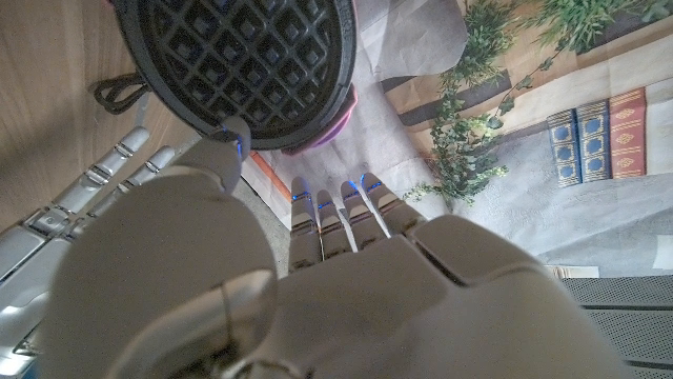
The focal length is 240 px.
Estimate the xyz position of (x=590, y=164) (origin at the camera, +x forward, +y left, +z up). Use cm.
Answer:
(39.0, -42.9, 4.6)

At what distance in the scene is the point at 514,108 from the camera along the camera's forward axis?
0.38 metres

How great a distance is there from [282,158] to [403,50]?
0.41 meters

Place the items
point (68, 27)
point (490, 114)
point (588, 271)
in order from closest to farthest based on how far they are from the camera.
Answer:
point (68, 27) < point (490, 114) < point (588, 271)

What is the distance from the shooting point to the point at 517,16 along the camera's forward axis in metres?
0.31

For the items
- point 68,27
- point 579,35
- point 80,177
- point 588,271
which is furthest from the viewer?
point 588,271

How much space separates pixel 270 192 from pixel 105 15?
2.105ft

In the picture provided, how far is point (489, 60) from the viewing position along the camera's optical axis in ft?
1.14

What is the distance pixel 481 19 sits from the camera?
323 mm

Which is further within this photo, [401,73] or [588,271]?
[588,271]

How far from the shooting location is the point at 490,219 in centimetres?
53.3

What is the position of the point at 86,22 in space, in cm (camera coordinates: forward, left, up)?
(17.7, 18.3, 11.9)

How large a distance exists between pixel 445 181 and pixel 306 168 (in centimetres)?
35.7

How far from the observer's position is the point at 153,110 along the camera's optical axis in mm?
384

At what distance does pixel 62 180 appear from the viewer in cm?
33.7

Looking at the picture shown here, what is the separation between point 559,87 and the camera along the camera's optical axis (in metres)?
0.34

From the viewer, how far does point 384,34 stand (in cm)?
41.4

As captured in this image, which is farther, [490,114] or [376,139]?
[376,139]

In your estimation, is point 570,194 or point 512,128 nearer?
point 512,128

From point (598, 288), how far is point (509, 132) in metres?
1.19

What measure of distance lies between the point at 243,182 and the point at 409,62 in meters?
0.65

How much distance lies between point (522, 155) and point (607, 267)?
325 mm

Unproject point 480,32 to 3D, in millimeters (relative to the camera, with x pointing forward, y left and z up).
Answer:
(330, -209, 210)
